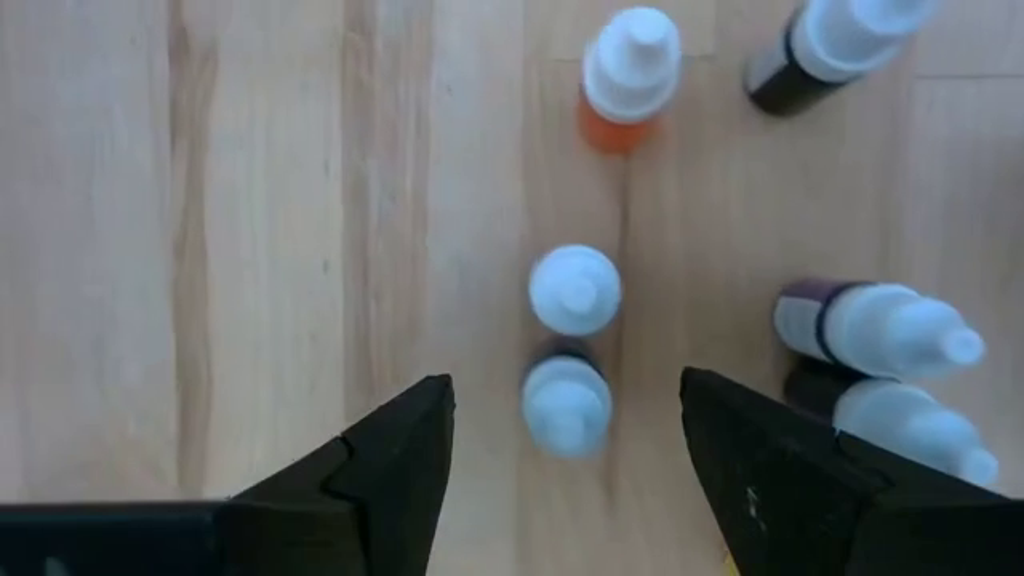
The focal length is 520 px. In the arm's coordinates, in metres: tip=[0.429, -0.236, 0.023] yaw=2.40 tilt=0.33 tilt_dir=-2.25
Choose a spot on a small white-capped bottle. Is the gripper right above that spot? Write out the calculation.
Small white-capped bottle: at (567, 394)
Going straight down, the gripper lands at: (564, 383)
Offset right in the image ≈ -0.001 m
Offset up in the image ≈ 0.002 m
Image right, in the arm's axes = (cos(yaw), sin(yaw)) = (cos(2.40), sin(2.40)) = (-0.737, 0.675)
Image up, in the arm's axes = (-sin(yaw), cos(yaw)) = (-0.675, -0.737)
Move = offset right * image right + offset up * image up = -0.001 * (-0.737, 0.675) + 0.002 * (-0.675, -0.737) = (-0.001, -0.002) m
Target = tip + move = (0.429, -0.236) + (-0.001, -0.002) = (0.428, -0.238) m
Length of the move = sqrt((-0.001)^2 + (-0.002)^2) = 0.002 m
Lined up (within 0.02 m)? 0.002 < 0.02, so yes
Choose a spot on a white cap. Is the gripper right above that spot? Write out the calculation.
White cap: at (573, 277)
Going straight down, the gripper lands at: (564, 383)
Offset right in the image ≈ 0.001 m
Offset up in the image ≈ 0.023 m
Image right, in the arm's axes = (cos(yaw), sin(yaw)) = (cos(2.40), sin(2.40)) = (-0.737, 0.675)
Image up, in the arm's axes = (-sin(yaw), cos(yaw)) = (-0.675, -0.737)
Move = offset right * image right + offset up * image up = 0.001 * (-0.737, 0.675) + 0.023 * (-0.675, -0.737) = (-0.016, -0.016) m
Target = tip + move = (0.429, -0.236) + (-0.016, -0.016) = (0.413, -0.252) m
Length of the move = sqrt((-0.016)^2 + (-0.016)^2) = 0.023 m
Lined up (within 0.02 m)? 0.023 >= 0.02, so no
